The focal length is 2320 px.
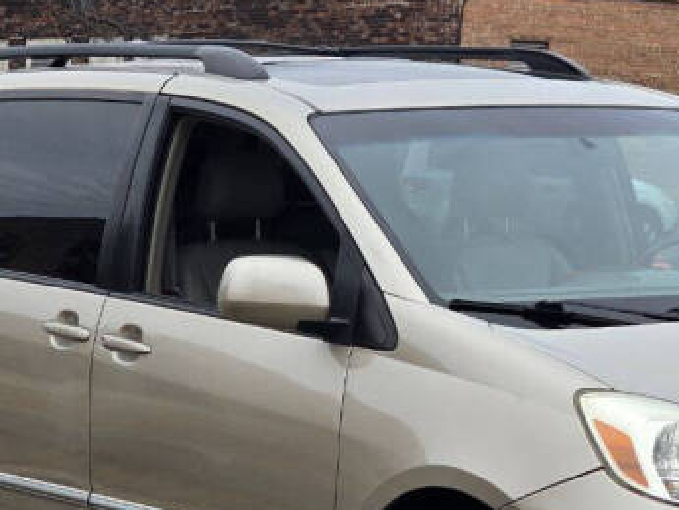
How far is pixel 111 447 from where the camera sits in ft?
20.5

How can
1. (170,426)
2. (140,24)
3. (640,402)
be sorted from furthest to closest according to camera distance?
(140,24) → (170,426) → (640,402)

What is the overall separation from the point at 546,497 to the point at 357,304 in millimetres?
863

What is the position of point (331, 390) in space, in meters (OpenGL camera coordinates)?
(-0.02, -0.33, -5.59)

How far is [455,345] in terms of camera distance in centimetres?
534

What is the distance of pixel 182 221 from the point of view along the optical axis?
648 centimetres

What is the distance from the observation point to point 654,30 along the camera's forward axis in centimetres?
4136

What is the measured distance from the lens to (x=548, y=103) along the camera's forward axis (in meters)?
6.47

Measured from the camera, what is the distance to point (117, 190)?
6.59m

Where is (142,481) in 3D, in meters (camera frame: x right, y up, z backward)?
(-0.52, -0.59, -6.15)

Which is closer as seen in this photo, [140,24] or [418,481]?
[418,481]

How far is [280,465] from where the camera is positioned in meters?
5.70

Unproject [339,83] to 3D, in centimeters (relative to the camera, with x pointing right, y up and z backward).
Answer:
(0, 47, -639)

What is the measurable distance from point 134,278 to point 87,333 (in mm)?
197

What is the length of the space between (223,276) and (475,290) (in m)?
0.68

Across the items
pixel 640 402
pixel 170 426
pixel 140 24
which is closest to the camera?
pixel 640 402

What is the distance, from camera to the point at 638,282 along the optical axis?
229 inches

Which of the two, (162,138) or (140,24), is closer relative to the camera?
(162,138)

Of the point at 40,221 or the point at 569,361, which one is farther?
the point at 40,221

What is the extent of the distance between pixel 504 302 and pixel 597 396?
59 cm

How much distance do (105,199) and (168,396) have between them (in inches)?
31.2

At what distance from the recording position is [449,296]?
219 inches

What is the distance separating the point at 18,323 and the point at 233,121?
0.89m
